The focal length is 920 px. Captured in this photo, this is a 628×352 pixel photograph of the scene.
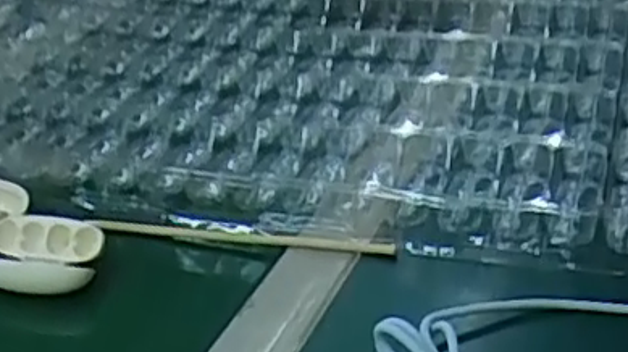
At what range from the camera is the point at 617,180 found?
0.531 metres

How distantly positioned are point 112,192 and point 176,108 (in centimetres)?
11.0

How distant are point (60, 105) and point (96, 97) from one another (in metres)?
0.027

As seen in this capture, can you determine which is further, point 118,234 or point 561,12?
point 561,12

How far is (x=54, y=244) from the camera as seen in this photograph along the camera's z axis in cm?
52.0

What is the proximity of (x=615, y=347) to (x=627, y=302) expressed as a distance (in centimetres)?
2.4

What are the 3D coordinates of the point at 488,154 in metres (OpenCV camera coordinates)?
(0.109, -0.014, 0.569)

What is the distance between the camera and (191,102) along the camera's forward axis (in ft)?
2.184

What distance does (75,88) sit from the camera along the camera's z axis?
69.9 centimetres

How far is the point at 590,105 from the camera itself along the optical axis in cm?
60.7

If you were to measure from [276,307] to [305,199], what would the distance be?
83 mm

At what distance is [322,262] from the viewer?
49.9 cm

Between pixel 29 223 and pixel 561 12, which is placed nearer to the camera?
pixel 29 223

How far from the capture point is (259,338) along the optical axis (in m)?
0.450

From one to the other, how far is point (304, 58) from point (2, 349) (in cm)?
34.3

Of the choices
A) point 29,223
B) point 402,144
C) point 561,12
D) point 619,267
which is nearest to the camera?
point 619,267

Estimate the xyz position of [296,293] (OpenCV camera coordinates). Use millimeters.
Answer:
(-9, 61, 479)

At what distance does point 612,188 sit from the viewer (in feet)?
1.698

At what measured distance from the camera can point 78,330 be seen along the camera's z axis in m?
0.509

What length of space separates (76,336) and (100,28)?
365 millimetres

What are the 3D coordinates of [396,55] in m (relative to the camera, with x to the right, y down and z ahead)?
(0.065, -0.094, 0.718)

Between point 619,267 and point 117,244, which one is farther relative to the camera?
point 117,244

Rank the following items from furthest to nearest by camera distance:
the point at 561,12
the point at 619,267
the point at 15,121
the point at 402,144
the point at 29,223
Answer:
the point at 561,12 → the point at 15,121 → the point at 402,144 → the point at 29,223 → the point at 619,267
